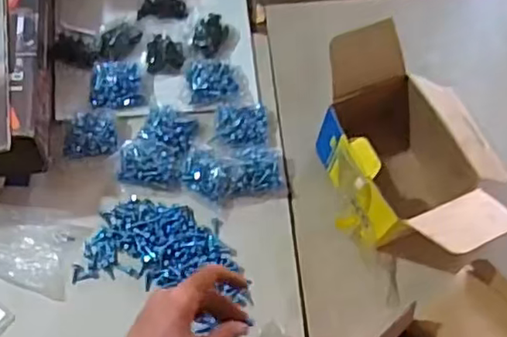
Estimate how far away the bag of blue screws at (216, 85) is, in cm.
73.3
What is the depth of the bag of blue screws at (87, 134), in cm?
71.1
